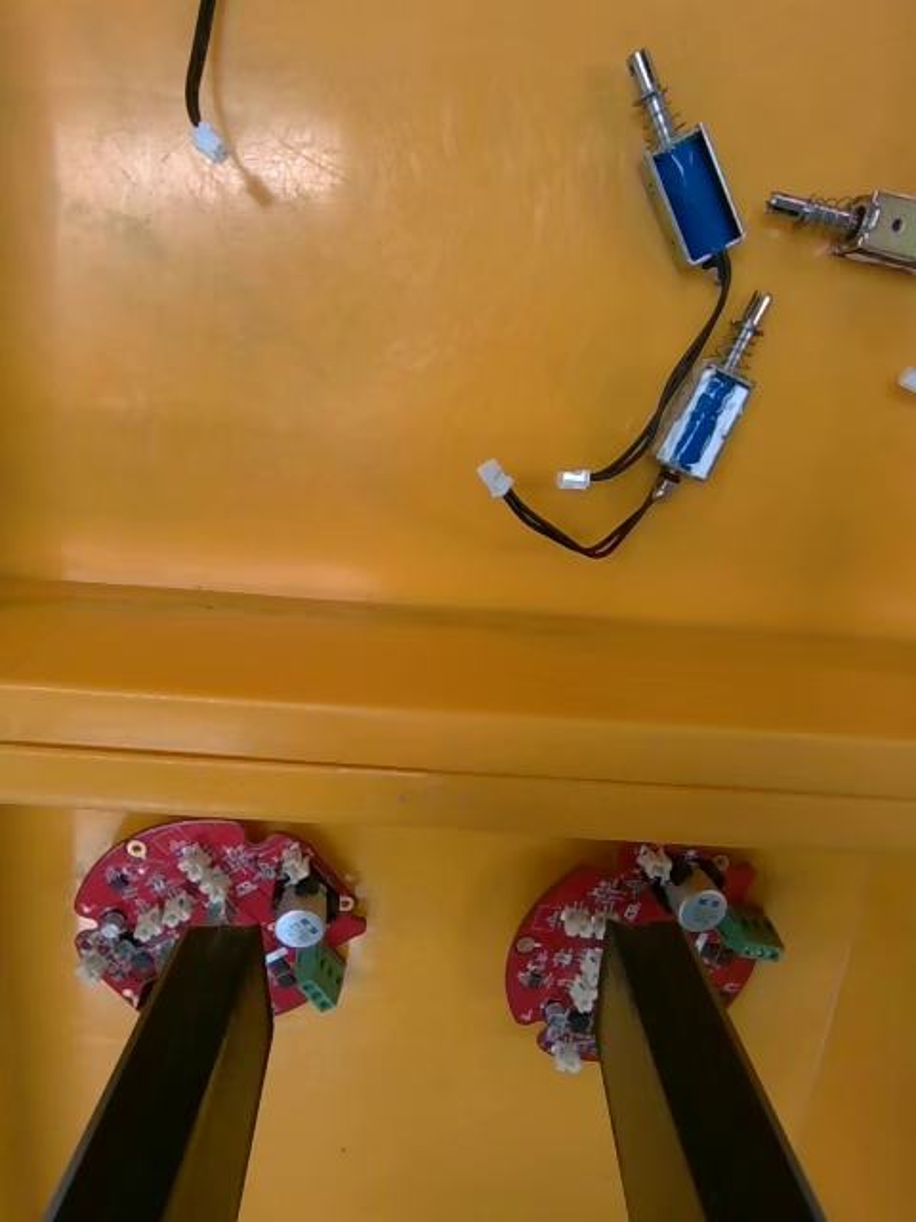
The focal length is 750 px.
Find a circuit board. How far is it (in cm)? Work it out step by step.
Location: (132, 888)
Edge pixels: (76, 912), (363, 920)
Size in pixels = √((363 − 76)² + (920 − 912)²) = 287 px
Actual size ≈ 9.4 cm
Distance from the camera = focal length × actual size ÷ size in pixels = 750 × 9.4 ÷ 287 = 24.6 cm
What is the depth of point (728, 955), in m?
0.258
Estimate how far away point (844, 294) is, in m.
0.205
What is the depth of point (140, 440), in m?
0.216
